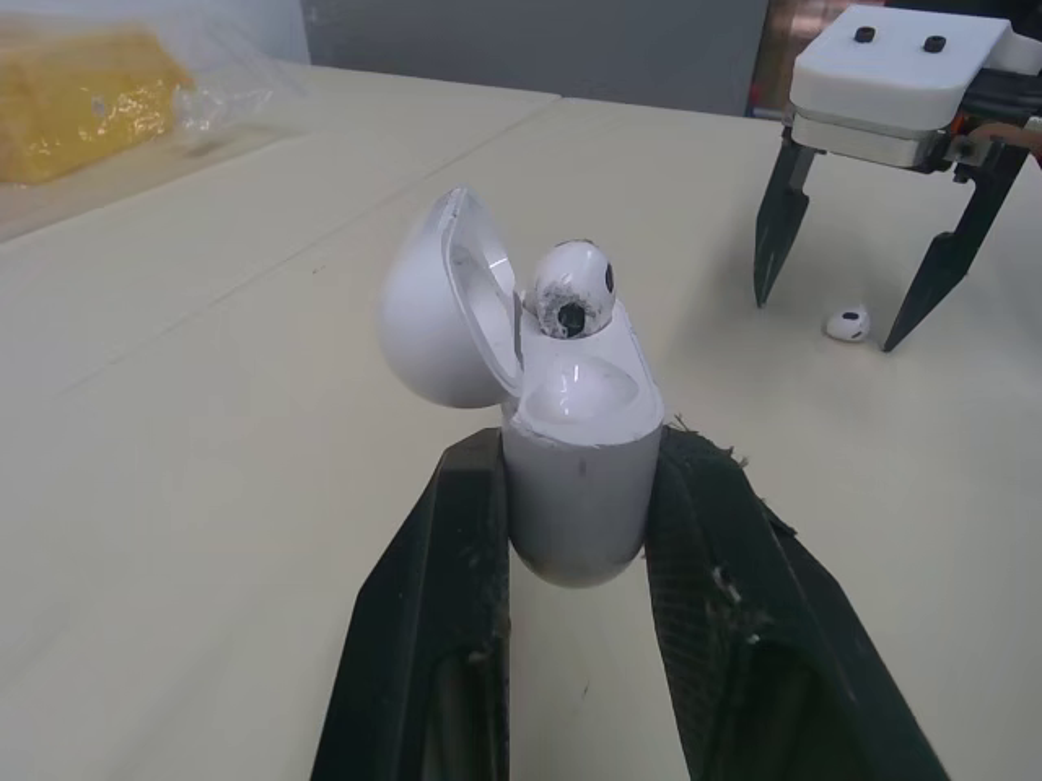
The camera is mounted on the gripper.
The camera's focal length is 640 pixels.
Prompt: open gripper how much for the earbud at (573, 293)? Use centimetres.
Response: Roughly 1.1 cm.

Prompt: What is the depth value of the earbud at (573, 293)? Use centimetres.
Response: Roughly 8.3 cm.

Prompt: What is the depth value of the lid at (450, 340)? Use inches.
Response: Roughly 2.9 in.

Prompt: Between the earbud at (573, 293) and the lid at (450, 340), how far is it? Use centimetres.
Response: Roughly 1.9 cm.

